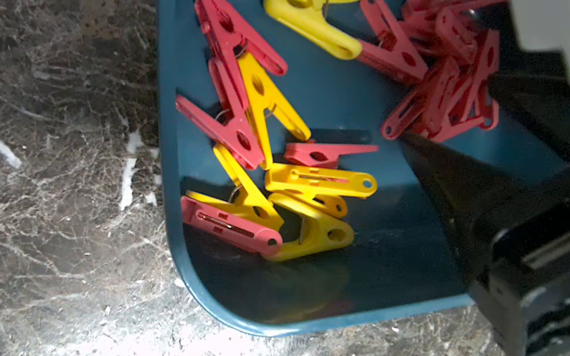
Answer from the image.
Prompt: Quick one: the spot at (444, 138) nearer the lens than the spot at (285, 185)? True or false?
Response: false

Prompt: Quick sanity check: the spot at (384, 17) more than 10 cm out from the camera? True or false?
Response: true

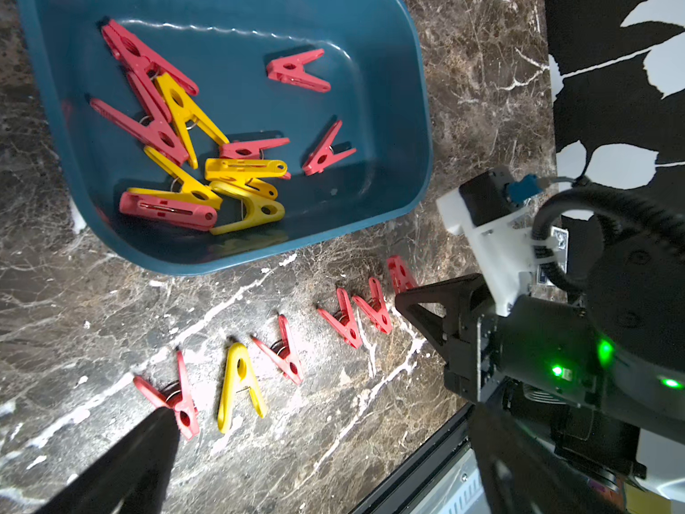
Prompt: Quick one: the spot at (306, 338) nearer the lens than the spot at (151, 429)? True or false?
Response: false

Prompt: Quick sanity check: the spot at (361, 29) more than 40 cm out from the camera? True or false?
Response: false

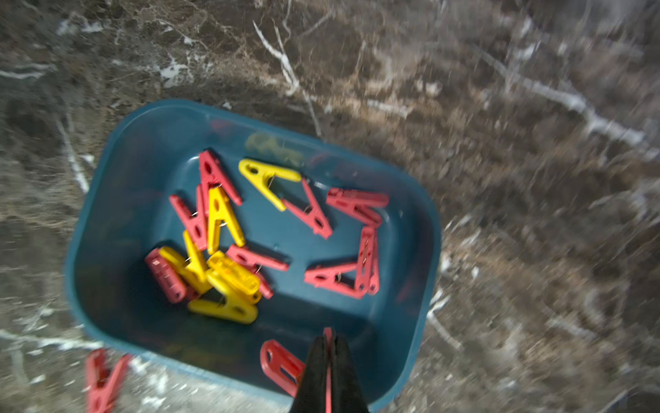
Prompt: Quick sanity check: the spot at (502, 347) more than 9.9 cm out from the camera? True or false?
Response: true

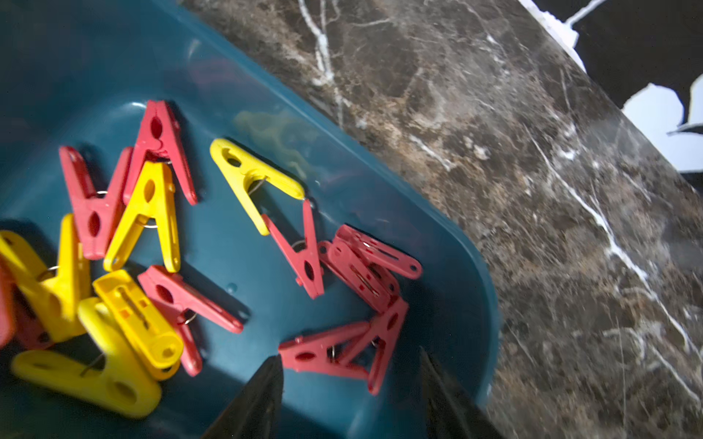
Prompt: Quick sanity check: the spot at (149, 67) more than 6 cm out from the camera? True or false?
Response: true

